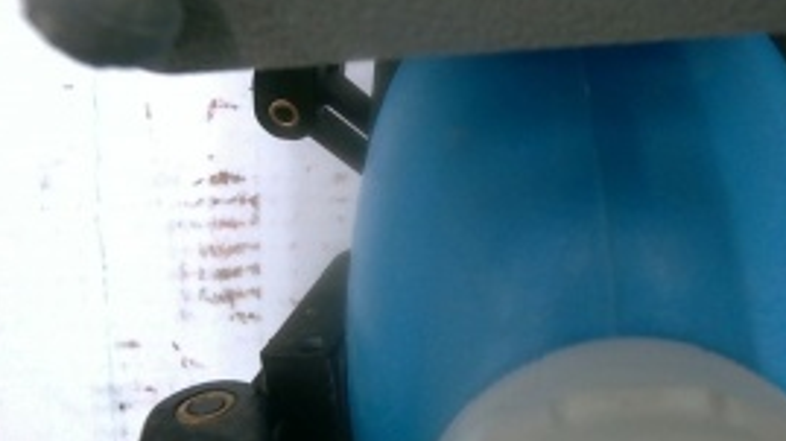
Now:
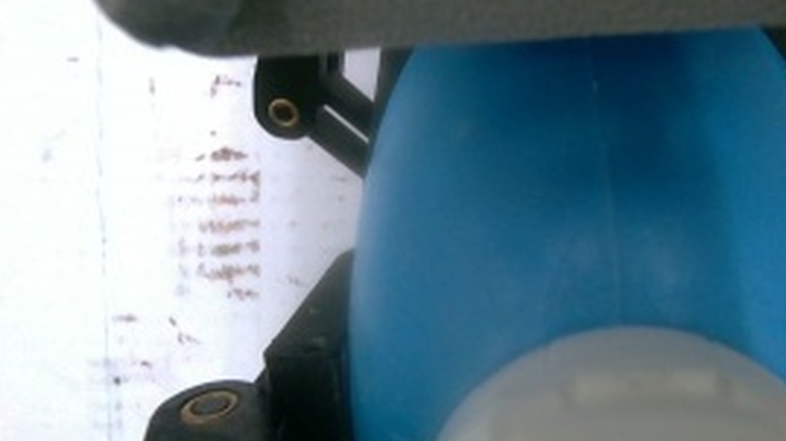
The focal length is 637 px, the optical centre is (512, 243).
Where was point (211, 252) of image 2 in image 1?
[213, 276]
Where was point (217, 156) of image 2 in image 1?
[215, 179]
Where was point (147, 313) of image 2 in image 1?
[150, 339]
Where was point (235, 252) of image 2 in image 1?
[236, 276]
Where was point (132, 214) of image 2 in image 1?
[132, 240]
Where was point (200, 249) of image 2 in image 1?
[201, 273]
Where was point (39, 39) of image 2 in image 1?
[33, 67]
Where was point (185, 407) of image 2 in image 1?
on the gripper
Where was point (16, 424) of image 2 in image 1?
out of view
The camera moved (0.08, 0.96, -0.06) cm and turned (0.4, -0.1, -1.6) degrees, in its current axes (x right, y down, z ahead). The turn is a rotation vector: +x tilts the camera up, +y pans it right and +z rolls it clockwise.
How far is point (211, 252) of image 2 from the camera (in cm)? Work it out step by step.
Match in image 1: (213, 276)
Lens distortion: small
Without the rotation = (213, 276) rotated by (-0.4, 0.1, 1.6) degrees = (213, 272)
Parallax in y = 272 - 252 = 20 px
Pixels from centre = 272 - 243 = 29 px
Depth = (focal length · move down - pixels from centre · move ahead) / parallax = (637 · 0.96 - 29 · (-0.06)) / 20 = (611.52 - (-1.74)) / 20 = 613.26 / 20 = 30.7 cm
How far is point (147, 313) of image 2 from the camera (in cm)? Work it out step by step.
Match in image 1: (150, 339)
Lens distortion: small
Without the rotation = (150, 339) rotated by (-0.4, 0.1, 1.6) degrees = (149, 333)
Parallax in y = 333 - 313 = 20 px
Pixels from centre = 333 - 243 = 90 px
Depth = (focal length · move down - pixels from centre · move ahead) / parallax = (637 · 0.96 - 90 · (-0.06)) / 20 = (611.52 - (-5.4)) / 20 = 616.92 / 20 = 30.8 cm
